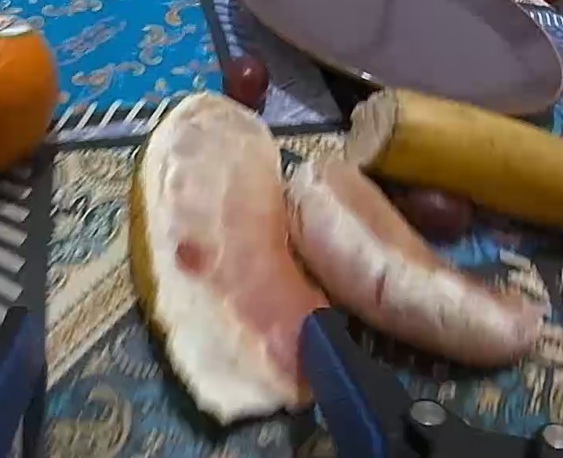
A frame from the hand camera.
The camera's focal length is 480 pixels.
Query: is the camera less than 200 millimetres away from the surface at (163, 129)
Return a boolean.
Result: true
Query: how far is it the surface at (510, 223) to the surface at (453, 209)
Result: about 35 millimetres
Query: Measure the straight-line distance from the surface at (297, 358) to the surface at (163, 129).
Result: about 82 millimetres
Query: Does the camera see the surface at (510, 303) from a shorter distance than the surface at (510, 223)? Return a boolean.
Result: true
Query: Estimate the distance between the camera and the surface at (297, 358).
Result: about 124 millimetres
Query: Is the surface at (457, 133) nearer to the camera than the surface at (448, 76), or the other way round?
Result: the surface at (457, 133)
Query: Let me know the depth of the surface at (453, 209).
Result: about 168 millimetres
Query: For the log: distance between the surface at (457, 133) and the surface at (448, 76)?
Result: about 83 millimetres
